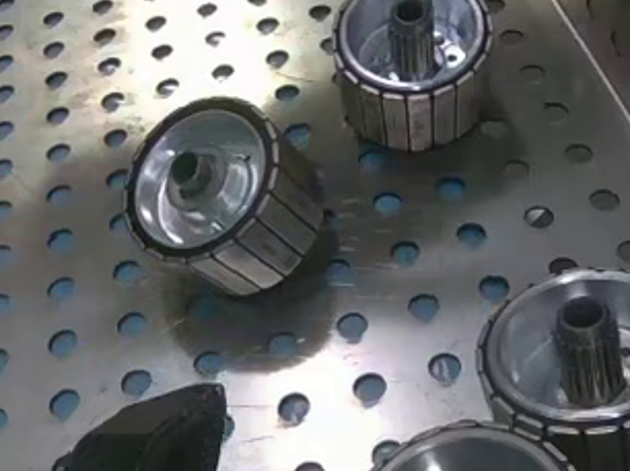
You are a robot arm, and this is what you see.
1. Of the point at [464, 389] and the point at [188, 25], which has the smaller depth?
Of the point at [464, 389] and the point at [188, 25], the shallower in depth is the point at [464, 389].
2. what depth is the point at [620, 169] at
The z-distance from the camera to the point at [620, 169] is 179 mm.
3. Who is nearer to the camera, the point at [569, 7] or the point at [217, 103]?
Measured from the camera, the closer of the point at [569, 7] and the point at [217, 103] is the point at [217, 103].
